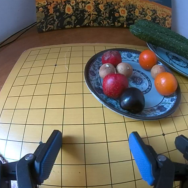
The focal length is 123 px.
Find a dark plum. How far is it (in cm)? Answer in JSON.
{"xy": [131, 100], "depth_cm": 11.9}
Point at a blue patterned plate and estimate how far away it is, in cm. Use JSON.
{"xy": [168, 110], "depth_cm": 13.4}
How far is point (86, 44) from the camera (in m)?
0.25
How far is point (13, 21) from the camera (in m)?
0.29
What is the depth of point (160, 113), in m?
0.13
